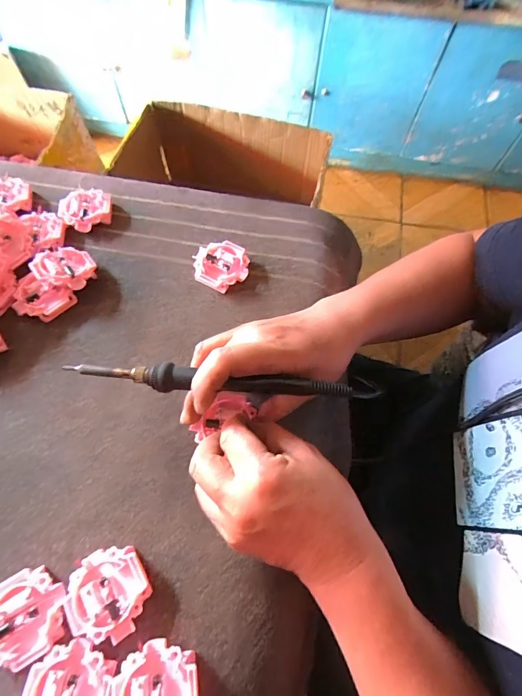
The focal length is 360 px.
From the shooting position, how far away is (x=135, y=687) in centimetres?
22.3

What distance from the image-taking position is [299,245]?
0.381m

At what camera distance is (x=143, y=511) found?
10.95 inches

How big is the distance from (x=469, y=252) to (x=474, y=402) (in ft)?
0.496

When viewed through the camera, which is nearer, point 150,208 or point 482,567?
point 482,567

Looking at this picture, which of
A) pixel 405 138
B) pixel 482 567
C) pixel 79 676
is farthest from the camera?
pixel 405 138

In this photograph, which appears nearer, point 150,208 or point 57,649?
point 57,649

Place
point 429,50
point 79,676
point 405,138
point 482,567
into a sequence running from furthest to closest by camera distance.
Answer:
1. point 405,138
2. point 429,50
3. point 482,567
4. point 79,676

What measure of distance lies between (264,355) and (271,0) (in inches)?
44.75

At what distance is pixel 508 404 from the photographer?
0.268 meters

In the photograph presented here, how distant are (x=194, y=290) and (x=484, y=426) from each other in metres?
0.284

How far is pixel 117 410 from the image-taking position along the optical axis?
309 millimetres

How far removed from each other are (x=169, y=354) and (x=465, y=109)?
51.98 inches

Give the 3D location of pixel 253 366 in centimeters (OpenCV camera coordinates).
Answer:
(-0.5, 1.2, 24.7)

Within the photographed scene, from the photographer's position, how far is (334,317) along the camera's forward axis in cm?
29.1

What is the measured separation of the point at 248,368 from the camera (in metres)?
0.246

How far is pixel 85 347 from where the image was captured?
1.088 feet

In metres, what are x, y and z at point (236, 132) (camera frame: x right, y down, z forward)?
(-0.052, -0.461, 0.770)

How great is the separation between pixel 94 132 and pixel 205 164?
86.4 cm

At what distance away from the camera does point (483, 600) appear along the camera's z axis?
0.803 feet

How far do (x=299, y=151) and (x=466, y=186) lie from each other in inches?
36.44

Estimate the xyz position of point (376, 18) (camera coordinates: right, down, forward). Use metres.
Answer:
(0.307, -0.875, 0.953)

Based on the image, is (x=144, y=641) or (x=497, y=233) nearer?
(x=144, y=641)
